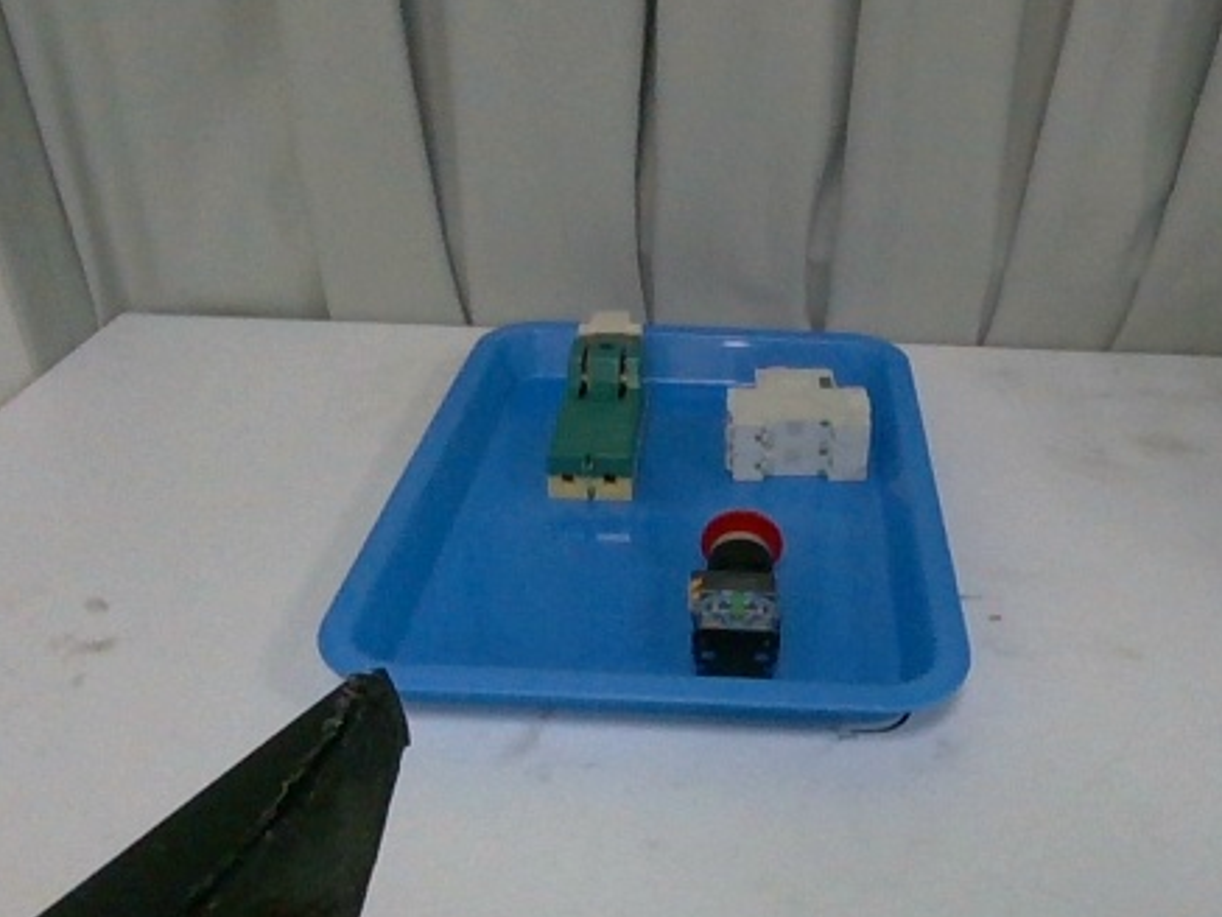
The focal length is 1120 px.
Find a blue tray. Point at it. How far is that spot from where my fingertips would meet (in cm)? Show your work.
Where the fingertips would meet: at (832, 685), depth ≈ 10.2 cm
Blue tray: at (490, 588), depth ≈ 52.4 cm
Ahead = object depth − fingertip depth = 52.4 − 10.2 = 42.2 cm
Right of the fingertips ≈ -12.3 cm
Down from the fingertips ≈ 4.3 cm
Straight-line distance = √(ahead² + right² + down²) = √(42.2² + (-12.3)² + 4.3²) = 44.2 cm
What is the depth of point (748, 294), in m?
0.725
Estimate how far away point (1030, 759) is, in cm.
44.4
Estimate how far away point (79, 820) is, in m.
0.404
